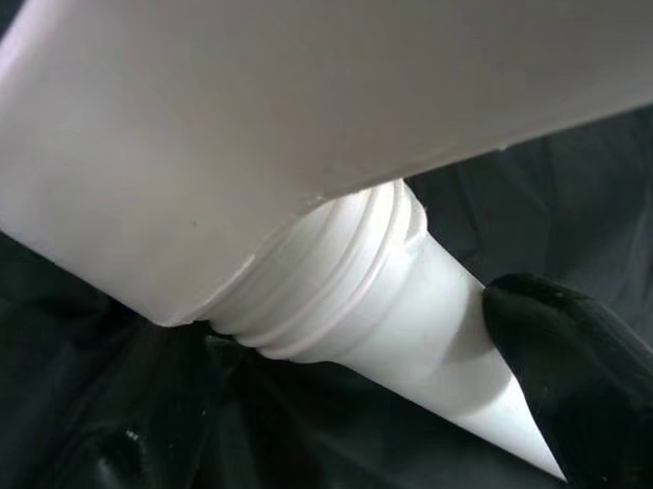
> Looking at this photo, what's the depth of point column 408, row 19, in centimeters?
Approx. 6.0 cm.
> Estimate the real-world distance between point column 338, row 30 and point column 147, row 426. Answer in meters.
Approx. 0.062 m.
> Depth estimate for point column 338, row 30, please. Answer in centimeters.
Approx. 6.2 cm.
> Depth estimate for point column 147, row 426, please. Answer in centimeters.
Approx. 5.9 cm.
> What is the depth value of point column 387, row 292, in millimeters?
Approx. 72 mm.
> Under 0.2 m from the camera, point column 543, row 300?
Yes.
